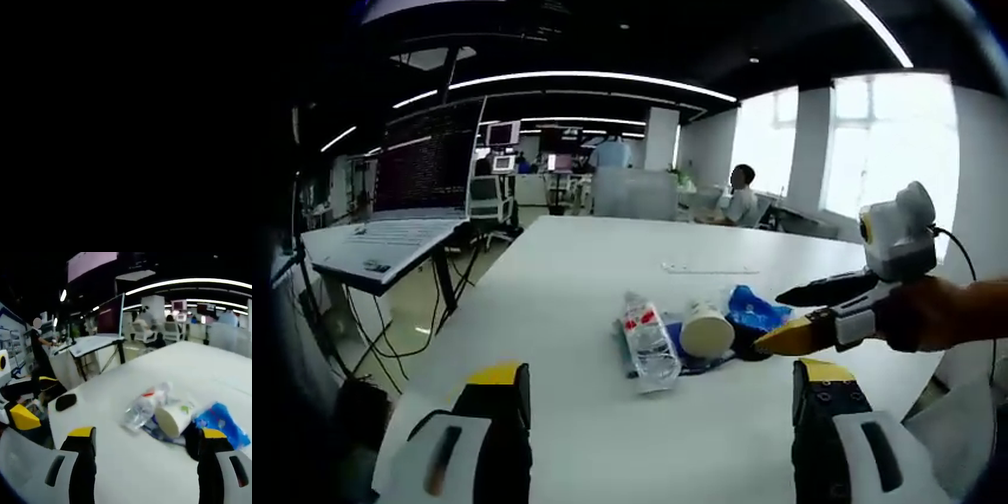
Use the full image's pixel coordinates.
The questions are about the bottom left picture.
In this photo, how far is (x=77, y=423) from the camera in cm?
29.4

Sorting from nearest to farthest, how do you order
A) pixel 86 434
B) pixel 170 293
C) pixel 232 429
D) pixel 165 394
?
1. pixel 86 434
2. pixel 232 429
3. pixel 165 394
4. pixel 170 293

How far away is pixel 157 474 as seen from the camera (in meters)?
0.144

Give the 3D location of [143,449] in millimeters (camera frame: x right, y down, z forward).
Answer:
(30, 152, 201)

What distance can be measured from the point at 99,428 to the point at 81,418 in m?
0.081

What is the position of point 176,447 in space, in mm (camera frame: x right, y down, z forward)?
(101, 148, 185)

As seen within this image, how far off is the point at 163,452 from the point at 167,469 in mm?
41

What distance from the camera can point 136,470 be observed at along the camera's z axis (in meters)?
0.161

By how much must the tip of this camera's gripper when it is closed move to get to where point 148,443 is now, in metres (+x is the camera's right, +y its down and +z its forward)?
(0.011, 0.087, 0.088)

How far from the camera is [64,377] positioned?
159.0 cm

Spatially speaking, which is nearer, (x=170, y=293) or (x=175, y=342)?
(x=175, y=342)

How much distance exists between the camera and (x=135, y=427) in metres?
0.240

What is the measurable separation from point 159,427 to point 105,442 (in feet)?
0.442

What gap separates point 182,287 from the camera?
10.712 ft

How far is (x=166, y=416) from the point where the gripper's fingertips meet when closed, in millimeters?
84

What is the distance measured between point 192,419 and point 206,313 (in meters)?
3.372

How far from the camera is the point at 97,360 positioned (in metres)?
1.875

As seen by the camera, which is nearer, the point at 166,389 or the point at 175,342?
the point at 166,389

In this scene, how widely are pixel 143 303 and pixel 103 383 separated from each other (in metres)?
5.293

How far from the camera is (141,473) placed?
152 millimetres

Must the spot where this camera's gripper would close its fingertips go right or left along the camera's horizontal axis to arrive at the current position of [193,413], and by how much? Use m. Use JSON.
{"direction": "right", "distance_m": 0.095}

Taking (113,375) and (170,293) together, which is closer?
(113,375)

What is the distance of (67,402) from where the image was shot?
0.370 m

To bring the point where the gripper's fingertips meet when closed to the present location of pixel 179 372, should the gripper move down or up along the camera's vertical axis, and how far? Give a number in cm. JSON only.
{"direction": "up", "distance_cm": 8.0}

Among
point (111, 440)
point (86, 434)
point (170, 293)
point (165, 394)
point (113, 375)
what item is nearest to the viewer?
point (86, 434)

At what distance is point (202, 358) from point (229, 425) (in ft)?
1.740

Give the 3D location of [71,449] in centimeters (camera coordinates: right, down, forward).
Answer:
(-4.2, 5.0, 6.1)
